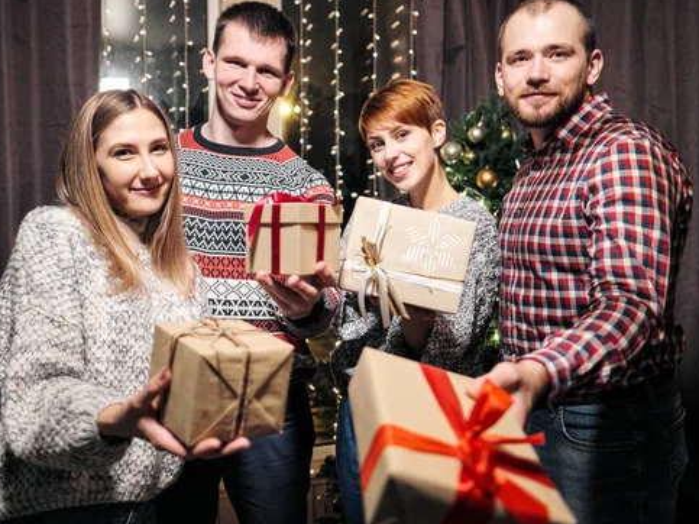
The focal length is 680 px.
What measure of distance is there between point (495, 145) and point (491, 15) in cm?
117

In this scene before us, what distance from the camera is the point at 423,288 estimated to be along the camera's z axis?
1616mm

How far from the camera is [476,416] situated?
92 cm

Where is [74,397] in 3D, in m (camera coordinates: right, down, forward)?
(-0.46, 0.23, 1.12)

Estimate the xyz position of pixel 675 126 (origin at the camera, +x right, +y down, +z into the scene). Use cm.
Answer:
(131, -55, 279)

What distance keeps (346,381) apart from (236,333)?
2.98 feet

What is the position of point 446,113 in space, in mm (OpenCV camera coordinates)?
(493, -756, 3465)

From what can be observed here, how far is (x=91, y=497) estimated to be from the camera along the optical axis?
1.29 metres

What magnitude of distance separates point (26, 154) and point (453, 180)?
1.72 m

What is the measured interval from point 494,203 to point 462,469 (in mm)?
1870

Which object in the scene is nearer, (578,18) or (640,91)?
(578,18)

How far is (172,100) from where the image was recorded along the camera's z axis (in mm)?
3111

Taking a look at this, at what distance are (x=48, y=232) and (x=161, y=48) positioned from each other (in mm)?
2032

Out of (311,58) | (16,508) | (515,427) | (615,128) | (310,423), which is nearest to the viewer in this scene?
(515,427)

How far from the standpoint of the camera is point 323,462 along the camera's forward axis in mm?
3160

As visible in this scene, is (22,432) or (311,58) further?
(311,58)

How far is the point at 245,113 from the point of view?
2.03 meters

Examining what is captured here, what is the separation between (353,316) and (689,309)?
1.51m

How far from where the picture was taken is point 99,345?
1.28m

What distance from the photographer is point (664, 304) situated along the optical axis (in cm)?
143

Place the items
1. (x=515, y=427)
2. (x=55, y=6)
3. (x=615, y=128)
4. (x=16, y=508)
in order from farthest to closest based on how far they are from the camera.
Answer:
(x=55, y=6) → (x=615, y=128) → (x=16, y=508) → (x=515, y=427)

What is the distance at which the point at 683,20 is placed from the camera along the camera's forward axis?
8.94 ft
